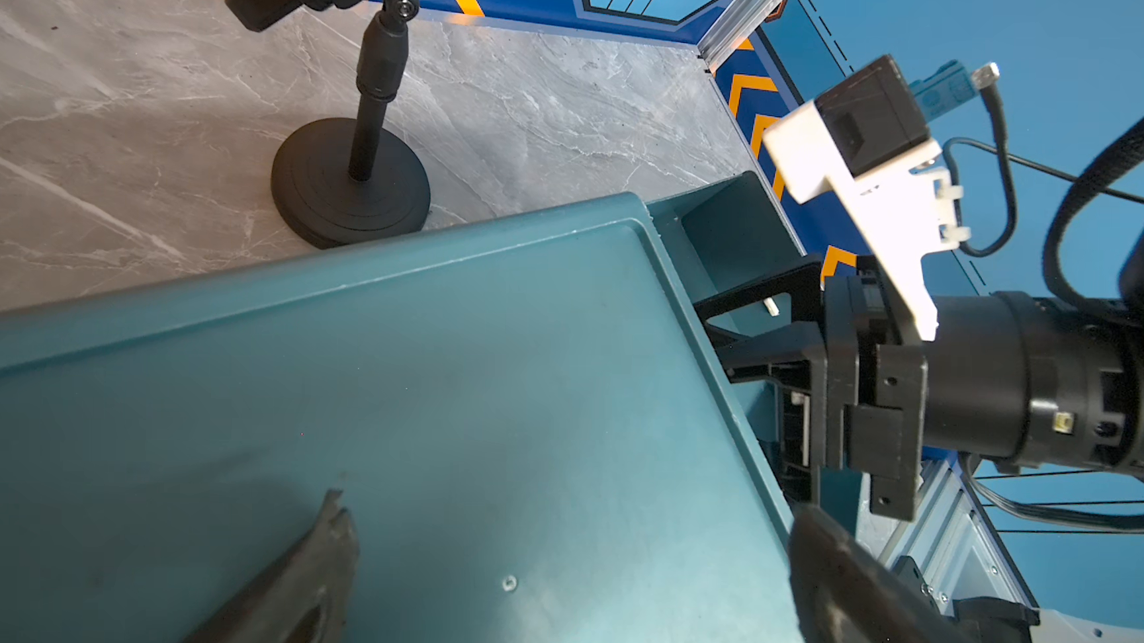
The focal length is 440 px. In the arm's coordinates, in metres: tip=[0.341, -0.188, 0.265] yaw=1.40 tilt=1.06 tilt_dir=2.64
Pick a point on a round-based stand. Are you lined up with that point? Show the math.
Round-based stand: at (337, 210)
Spot straight below the gripper: (525, 532)
Gap right in the image ~ -0.075 m
Gap up in the image ~ 0.201 m
Image right, in the arm's axes = (cos(yaw), sin(yaw)) = (cos(1.40), sin(1.40)) = (0.170, 0.985)
Image up, in the arm's axes = (-sin(yaw), cos(yaw)) = (-0.985, 0.170)
Move = gap right * image right + gap up * image up = -0.075 * (0.170, 0.985) + 0.201 * (-0.985, 0.170) = (-0.211, -0.040) m
Target = tip + move = (0.341, -0.188) + (-0.211, -0.040) = (0.130, -0.228) m
Distance to move = sqrt((-0.211)**2 + (-0.040)**2) = 0.215 m
Lined up (within 0.02 m)? 0.215 >= 0.02, so no
